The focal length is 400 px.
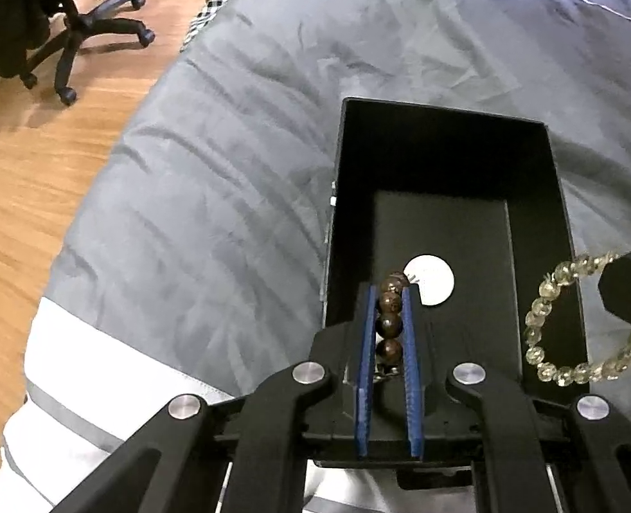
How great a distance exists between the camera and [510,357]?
0.204 meters

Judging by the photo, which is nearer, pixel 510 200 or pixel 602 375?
pixel 602 375

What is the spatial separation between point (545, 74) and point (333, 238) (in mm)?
226

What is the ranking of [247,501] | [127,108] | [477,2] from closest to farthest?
[247,501] → [477,2] → [127,108]

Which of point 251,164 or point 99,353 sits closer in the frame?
point 99,353

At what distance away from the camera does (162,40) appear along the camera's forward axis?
120.8 centimetres

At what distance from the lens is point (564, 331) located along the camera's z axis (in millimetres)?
163

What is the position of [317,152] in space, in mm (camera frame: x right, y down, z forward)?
(0, -63, 238)

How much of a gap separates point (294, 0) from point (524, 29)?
0.203 meters

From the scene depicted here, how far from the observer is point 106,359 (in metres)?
0.166

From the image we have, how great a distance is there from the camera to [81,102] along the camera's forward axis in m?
1.112

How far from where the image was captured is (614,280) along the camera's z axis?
0.292 ft

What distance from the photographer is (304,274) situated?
0.216 m

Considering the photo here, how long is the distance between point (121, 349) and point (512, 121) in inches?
9.18

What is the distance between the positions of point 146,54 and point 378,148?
1.315 m

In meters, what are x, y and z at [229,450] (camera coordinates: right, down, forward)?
(-0.019, 0.041, 0.075)

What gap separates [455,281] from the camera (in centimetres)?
22.5

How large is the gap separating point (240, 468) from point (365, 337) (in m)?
0.048

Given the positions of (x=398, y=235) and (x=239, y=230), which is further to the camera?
(x=398, y=235)

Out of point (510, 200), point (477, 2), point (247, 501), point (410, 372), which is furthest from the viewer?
point (477, 2)

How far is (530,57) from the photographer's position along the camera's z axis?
0.827 feet

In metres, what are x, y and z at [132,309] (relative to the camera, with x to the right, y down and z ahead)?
(-0.089, 0.027, 0.177)

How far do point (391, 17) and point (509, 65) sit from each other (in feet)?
0.318
